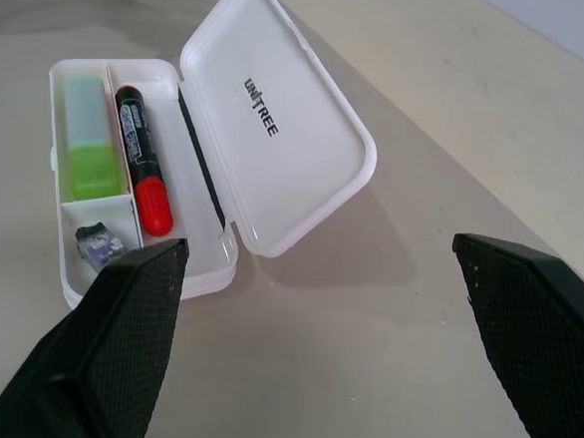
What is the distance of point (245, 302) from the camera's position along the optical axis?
0.682 feet

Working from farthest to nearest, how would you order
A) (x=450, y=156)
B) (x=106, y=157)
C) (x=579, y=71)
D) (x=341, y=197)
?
(x=579, y=71) > (x=450, y=156) > (x=106, y=157) > (x=341, y=197)

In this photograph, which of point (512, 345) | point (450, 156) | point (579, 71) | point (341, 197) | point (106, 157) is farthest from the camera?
point (579, 71)

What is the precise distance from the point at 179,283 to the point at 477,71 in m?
0.477

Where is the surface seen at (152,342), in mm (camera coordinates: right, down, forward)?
(-27, 24, 77)

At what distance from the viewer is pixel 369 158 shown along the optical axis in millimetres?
159

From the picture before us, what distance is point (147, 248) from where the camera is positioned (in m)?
0.090

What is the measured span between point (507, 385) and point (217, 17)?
0.862 ft

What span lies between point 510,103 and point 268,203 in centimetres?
35.6

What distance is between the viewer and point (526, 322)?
0.236ft

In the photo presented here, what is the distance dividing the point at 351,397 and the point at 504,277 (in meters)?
0.123

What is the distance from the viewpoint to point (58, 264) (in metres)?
0.209

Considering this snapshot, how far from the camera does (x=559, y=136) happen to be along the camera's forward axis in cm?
40.0

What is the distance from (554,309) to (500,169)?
31.5 centimetres

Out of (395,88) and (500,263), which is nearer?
(500,263)

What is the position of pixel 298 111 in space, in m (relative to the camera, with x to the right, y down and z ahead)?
(0.003, -0.054, 0.197)

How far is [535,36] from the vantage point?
0.568 meters

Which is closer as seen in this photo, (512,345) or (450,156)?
(512,345)

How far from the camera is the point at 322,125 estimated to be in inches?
7.19

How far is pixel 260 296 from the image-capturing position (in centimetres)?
21.2

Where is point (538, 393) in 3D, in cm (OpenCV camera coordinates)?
(4.3, 3.1, 6.9)

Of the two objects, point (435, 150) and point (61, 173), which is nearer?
point (61, 173)

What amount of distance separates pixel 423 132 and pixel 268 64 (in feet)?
0.621
